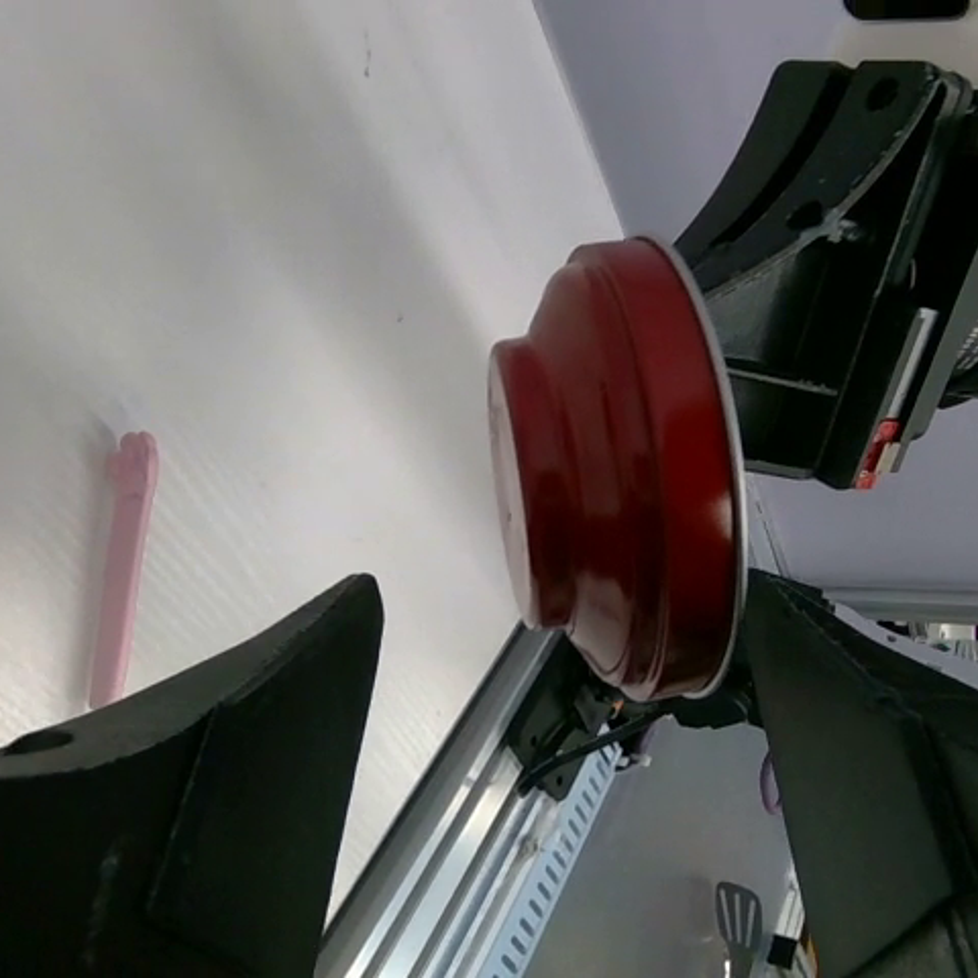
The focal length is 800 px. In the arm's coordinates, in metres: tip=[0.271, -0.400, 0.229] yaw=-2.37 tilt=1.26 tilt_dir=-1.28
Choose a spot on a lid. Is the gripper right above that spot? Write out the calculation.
Lid: pixel (616, 490)
Going straight down, the gripper lands at: (46, 593)
Gap right in the picture ≈ -0.017 m, after correcting for the viewing angle (in raw pixels, the point is right of the landing spot)
Gap up in the picture ≈ 0.017 m
Picture right, in the arm's axes = (cos(yaw), sin(yaw)) = (cos(-2.37), sin(-2.37)) = (-0.717, -0.697)
Picture up, in the arm's axes = (-sin(yaw), cos(yaw)) = (0.697, -0.717)
Move = gap right · picture right + gap up · picture up = -0.017 · (-0.717, -0.697) + 0.017 · (0.697, -0.717) = (0.024, 0.000) m
Goal = tip + move = (0.271, -0.400) + (0.024, 0.000) = (0.295, -0.400) m
Length of the move = √(0.024² + 0.000²) = 0.024 m
Lined up (within 0.02 m)? 0.024 ≥ 0.02, so no
